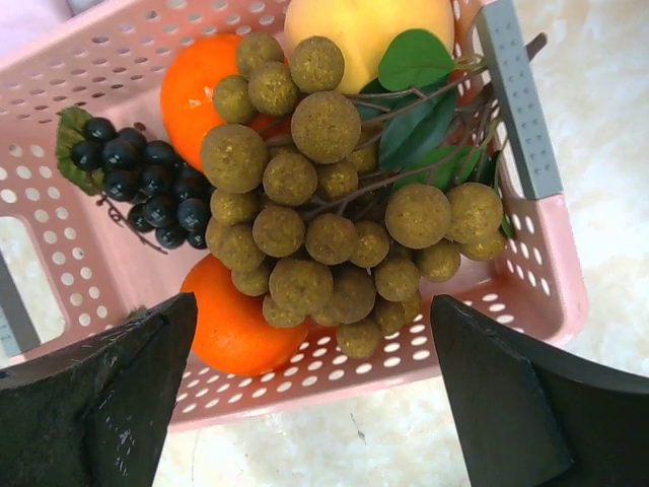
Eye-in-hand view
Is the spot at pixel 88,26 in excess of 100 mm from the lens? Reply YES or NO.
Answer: YES
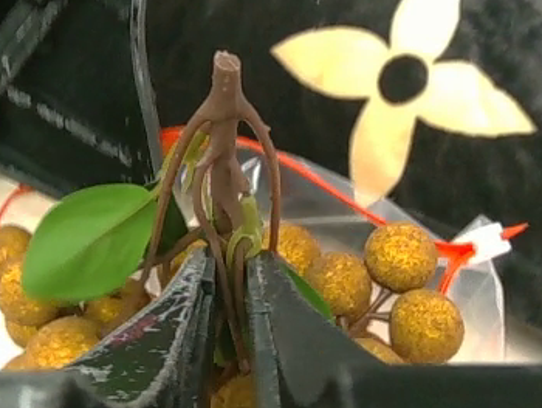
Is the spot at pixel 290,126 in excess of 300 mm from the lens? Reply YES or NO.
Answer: YES
